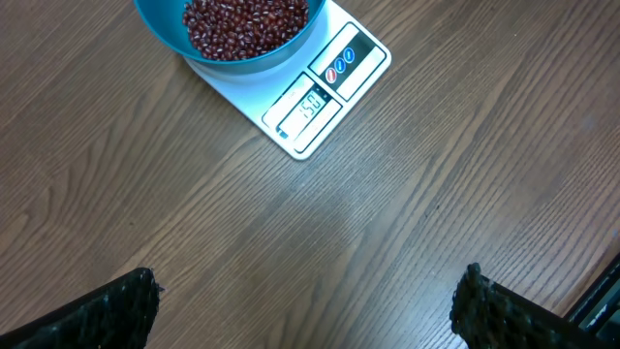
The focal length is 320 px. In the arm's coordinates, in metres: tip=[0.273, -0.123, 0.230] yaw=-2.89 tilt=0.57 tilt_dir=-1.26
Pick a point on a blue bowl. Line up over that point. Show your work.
Blue bowl: pixel (169, 25)
Going straight down, the gripper lands at: (319, 234)
Error right in the picture ≈ -0.136 m
Error up in the picture ≈ 0.188 m
Picture right, in the arm's axes = (cos(yaw), sin(yaw)) = (cos(-2.89), sin(-2.89)) = (-0.969, -0.249)
Picture up, in the arm's axes = (-sin(yaw), cos(yaw)) = (0.249, -0.969)
Move = error right × picture right + error up × picture up = -0.136 × (-0.969, -0.249) + 0.188 × (0.249, -0.969) = (0.179, -0.148) m
Goal = tip + move = (0.273, -0.123) + (0.179, -0.148) = (0.452, -0.271) m
Length of the move = √(0.179² + (-0.148)²) = 0.232 m
Lined up before moving (within 0.02 m)? 0.232 ≥ 0.02, so no
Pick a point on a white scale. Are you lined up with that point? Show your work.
White scale: pixel (295, 98)
Going straight down, the gripper lands at: (319, 234)
Error right in the picture ≈ -0.025 m
Error up in the picture ≈ 0.137 m
Picture right, in the arm's axes = (cos(yaw), sin(yaw)) = (cos(-2.89), sin(-2.89)) = (-0.969, -0.249)
Picture up, in the arm's axes = (-sin(yaw), cos(yaw)) = (0.249, -0.969)
Move = error right × picture right + error up × picture up = -0.025 × (-0.969, -0.249) + 0.137 × (0.249, -0.969) = (0.058, -0.127) m
Goal = tip + move = (0.273, -0.123) + (0.058, -0.127) = (0.331, -0.250) m
Length of the move = √(0.058² + (-0.127)²) = 0.140 m
Lined up (within 0.02 m)? 0.140 ≥ 0.02, so no
